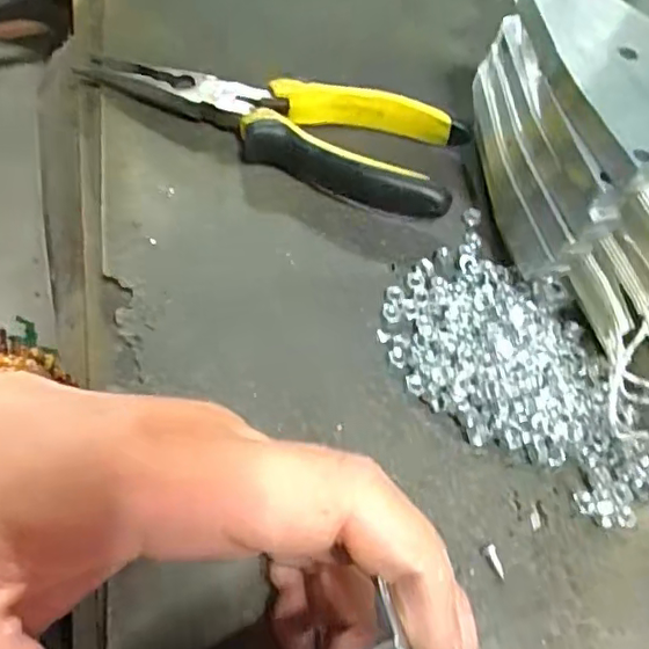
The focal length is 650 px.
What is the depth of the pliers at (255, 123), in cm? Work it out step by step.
Opposite edges: (75, 73), (442, 188)
Physical span across the view ≈ 18.9 cm
Span in the image = sqrt((442 - 75)^2 + (188 - 73)^2) = 385 px
Depth = focal length * physical span / span in the image = 650 * 18.9 / 385 = 31.9 cm
